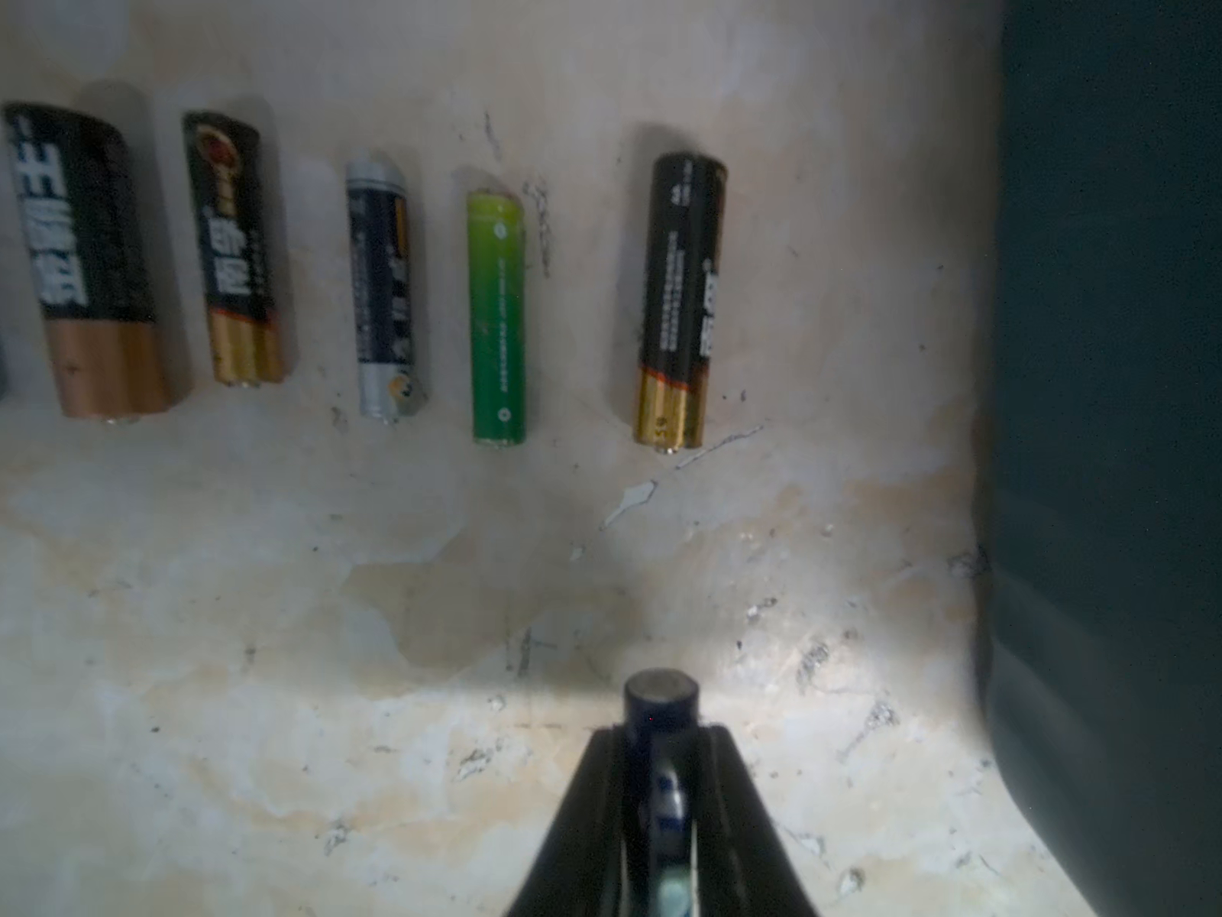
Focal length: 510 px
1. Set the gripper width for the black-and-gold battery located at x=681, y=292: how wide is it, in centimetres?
1.3 centimetres
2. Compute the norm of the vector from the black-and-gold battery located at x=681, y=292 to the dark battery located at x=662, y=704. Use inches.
2.6 inches
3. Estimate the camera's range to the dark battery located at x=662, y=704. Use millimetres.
83 millimetres
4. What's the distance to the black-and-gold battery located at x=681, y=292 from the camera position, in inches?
3.6 inches
